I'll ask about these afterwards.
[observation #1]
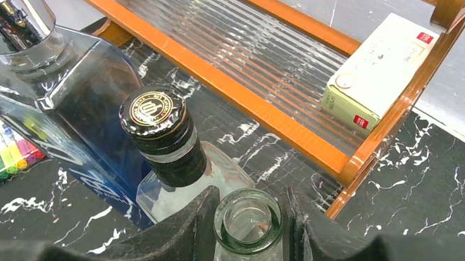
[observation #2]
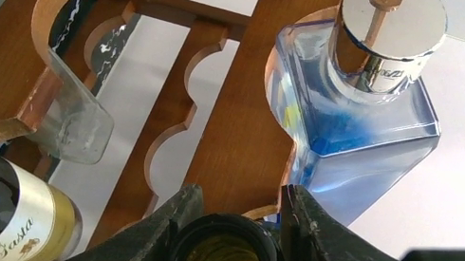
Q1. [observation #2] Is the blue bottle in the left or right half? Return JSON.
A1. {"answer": "right"}

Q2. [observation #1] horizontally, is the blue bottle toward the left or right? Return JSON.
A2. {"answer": "left"}

